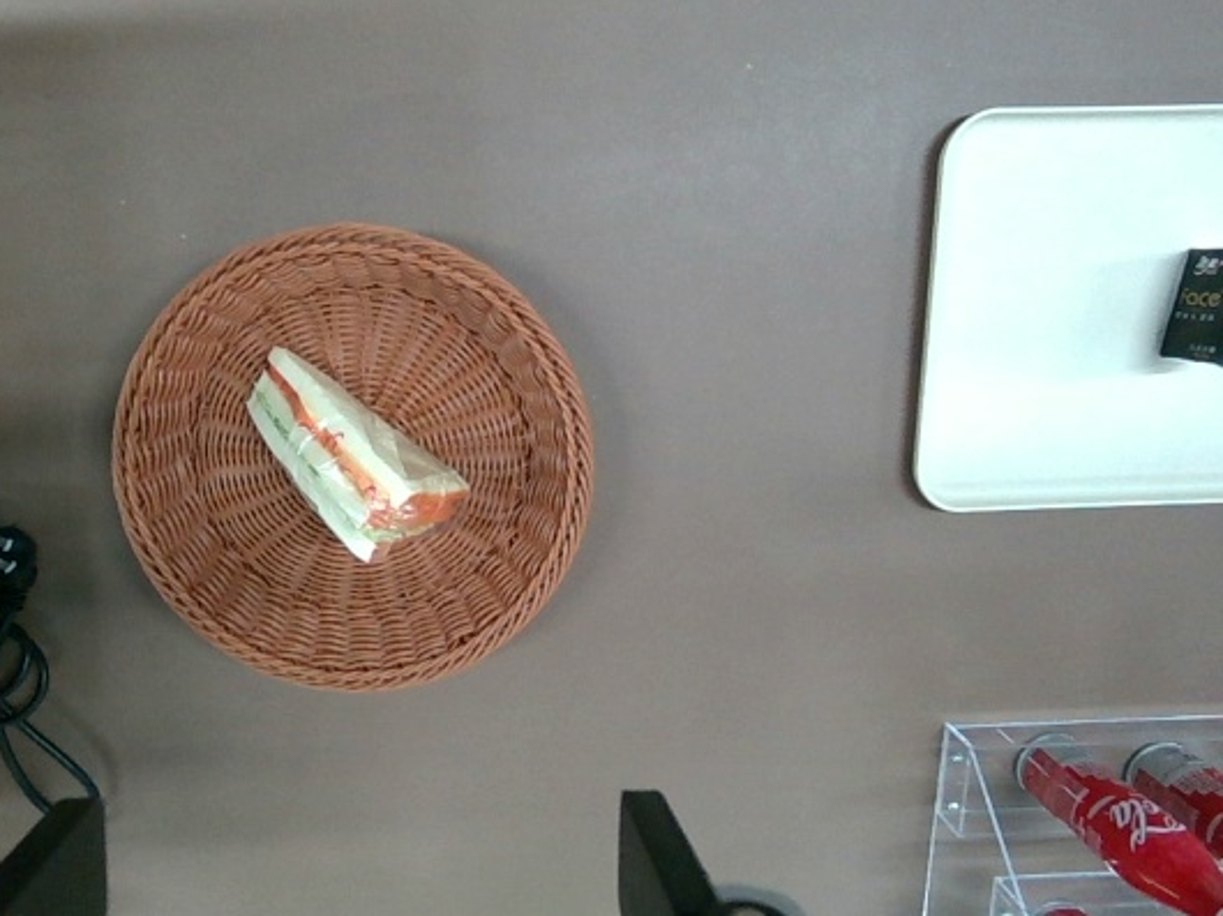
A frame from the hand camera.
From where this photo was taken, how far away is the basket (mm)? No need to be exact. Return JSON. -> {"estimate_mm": 580}
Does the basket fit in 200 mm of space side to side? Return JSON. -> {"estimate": false}
